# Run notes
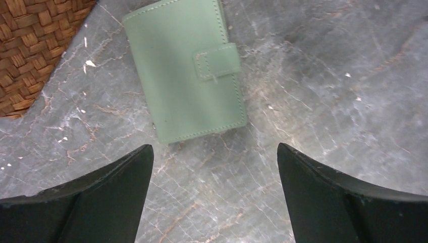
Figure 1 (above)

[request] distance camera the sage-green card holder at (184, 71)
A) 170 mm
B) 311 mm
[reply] A) 170 mm
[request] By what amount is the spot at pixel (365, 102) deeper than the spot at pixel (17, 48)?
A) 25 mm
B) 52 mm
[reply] B) 52 mm
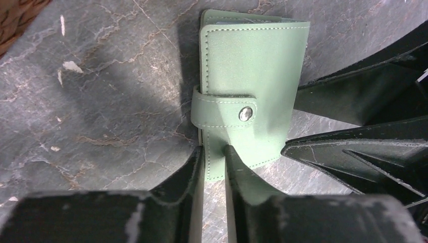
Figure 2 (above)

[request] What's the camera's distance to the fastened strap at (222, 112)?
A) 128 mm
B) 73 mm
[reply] A) 128 mm
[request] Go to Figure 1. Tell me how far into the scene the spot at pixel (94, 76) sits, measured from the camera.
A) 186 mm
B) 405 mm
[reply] A) 186 mm
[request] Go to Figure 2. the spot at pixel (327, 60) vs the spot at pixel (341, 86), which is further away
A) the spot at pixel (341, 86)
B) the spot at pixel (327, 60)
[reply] B) the spot at pixel (327, 60)
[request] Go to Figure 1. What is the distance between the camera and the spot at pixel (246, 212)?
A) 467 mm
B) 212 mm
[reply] B) 212 mm
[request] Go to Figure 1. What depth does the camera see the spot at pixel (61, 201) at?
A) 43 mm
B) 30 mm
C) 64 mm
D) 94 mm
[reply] C) 64 mm
